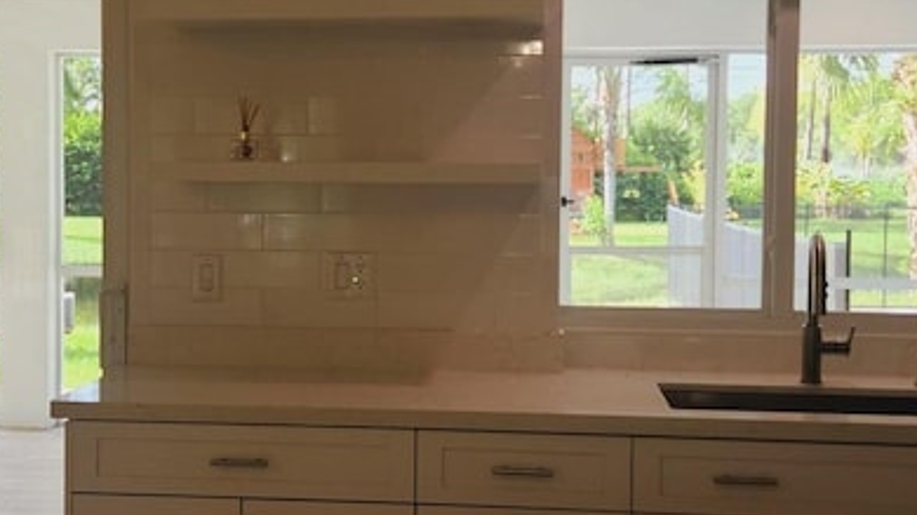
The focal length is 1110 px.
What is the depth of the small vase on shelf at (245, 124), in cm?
289.5
